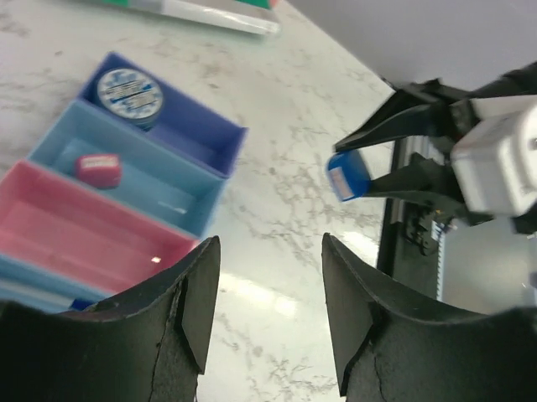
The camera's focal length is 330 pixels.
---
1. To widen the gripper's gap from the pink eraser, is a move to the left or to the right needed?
right
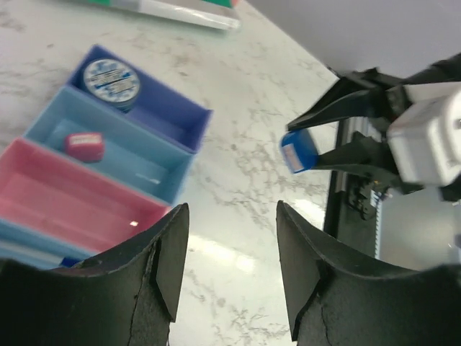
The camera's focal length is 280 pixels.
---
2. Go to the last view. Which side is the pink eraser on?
left
